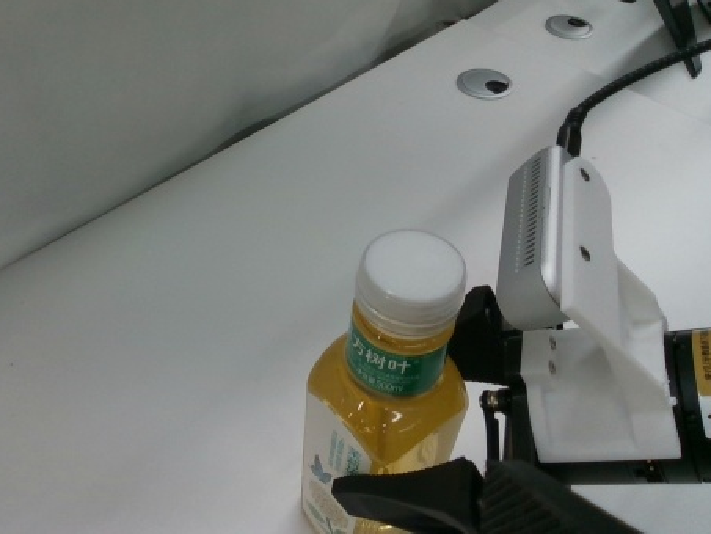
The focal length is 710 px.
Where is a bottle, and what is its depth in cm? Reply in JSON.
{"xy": [393, 401], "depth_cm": 26.0}
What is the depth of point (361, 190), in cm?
52.8
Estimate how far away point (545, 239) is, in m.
0.211
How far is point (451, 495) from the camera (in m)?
0.242
